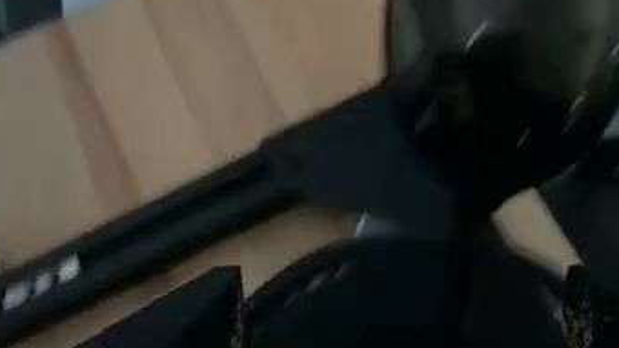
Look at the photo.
The dark spoon @ 519,6 on the left side of the tool? Return JSON.
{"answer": false}
